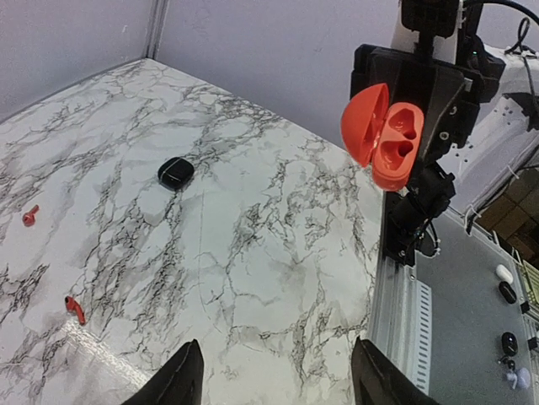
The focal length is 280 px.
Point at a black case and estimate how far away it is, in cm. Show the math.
Position in the image: (175, 173)
Edge pixels: (162, 186), (187, 161)
Apparent size = √((187 − 162)² + (186 − 161)²) = 35 px
Real size ≈ 5.1 cm
Depth = focal length × real size ÷ apparent size = 280 × 5.1 ÷ 35 = 40.8 cm
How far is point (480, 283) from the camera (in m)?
0.514
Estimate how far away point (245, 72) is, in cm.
67.0
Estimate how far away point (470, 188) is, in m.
0.631
